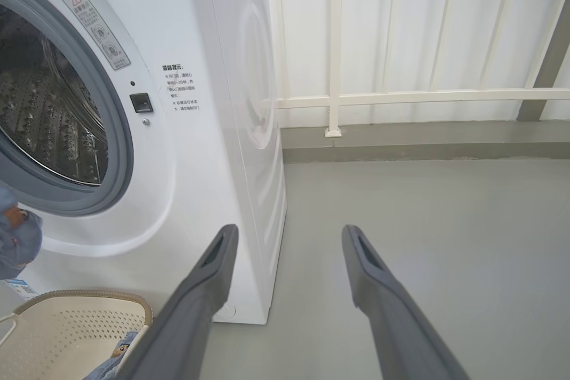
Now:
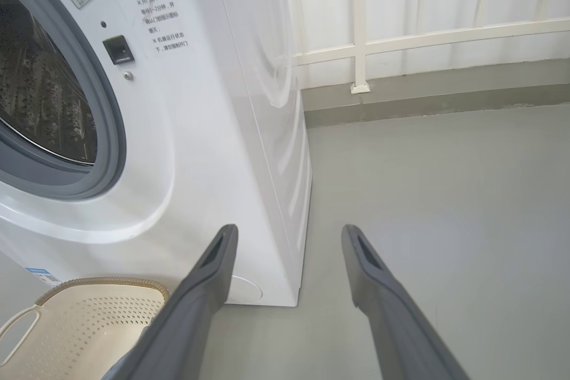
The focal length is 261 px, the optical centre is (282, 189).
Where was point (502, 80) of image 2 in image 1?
[452, 136]
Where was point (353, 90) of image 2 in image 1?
[326, 134]
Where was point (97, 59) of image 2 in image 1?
[121, 106]
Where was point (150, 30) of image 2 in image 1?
[172, 95]
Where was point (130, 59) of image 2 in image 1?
[150, 110]
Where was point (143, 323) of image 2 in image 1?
[117, 338]
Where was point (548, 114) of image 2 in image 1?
[489, 167]
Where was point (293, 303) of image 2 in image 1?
[263, 321]
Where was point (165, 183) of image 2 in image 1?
[160, 206]
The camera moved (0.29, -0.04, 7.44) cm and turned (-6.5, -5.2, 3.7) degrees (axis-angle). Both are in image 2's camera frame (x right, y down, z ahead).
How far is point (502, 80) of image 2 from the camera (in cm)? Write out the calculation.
Match in image 1: (452, 136)
Lens distortion: too large to triangulate
Depth ≈ 85.5 cm
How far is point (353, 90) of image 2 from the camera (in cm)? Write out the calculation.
Match in image 1: (326, 134)
Lens distortion: small
Without the rotation = (326, 134) rotated by (6.5, 5.2, -3.7) degrees = (348, 97)
Disparity in y = 97 - 90 = 7 px, too small to triangulate
Depth ≈ 98.3 cm
